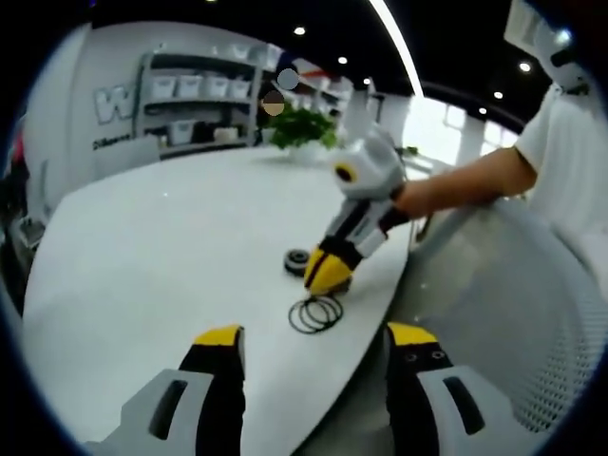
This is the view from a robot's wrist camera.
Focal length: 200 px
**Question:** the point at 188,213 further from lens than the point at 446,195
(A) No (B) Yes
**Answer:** (B) Yes

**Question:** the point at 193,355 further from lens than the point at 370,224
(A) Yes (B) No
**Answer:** (B) No

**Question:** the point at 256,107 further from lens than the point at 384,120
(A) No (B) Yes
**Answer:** (A) No

